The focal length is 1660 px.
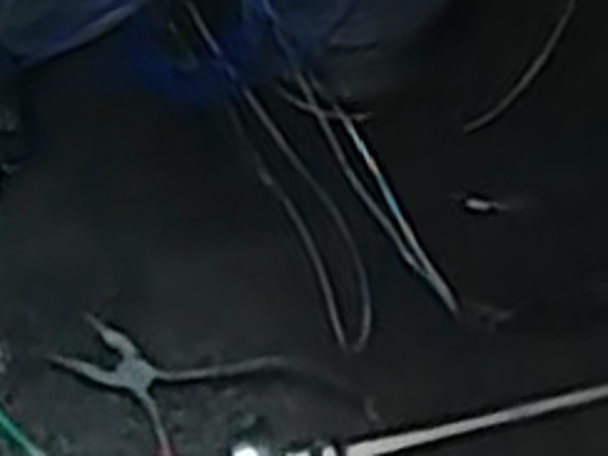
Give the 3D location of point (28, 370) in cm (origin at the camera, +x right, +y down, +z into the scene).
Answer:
(-10.7, 5.5, 66.5)

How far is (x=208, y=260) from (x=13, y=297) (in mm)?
81

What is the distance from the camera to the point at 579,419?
2.086 feet

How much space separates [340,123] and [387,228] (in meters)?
0.047

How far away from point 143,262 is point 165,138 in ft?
0.168

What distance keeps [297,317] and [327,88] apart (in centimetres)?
9.4

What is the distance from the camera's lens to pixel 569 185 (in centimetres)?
67.0

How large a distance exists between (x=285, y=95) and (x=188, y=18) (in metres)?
0.055

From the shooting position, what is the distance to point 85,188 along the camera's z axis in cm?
69.0

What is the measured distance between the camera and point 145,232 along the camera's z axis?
0.683 m

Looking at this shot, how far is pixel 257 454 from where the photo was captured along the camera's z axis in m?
0.612

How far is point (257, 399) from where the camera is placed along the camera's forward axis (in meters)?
0.649

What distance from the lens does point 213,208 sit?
0.679m

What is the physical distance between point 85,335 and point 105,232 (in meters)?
0.045

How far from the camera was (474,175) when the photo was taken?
2.207ft

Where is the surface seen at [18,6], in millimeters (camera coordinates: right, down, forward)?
(-111, -87, 653)

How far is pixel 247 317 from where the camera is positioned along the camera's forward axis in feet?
2.194

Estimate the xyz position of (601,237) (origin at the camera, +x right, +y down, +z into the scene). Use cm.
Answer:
(11.9, 0.4, 66.0)
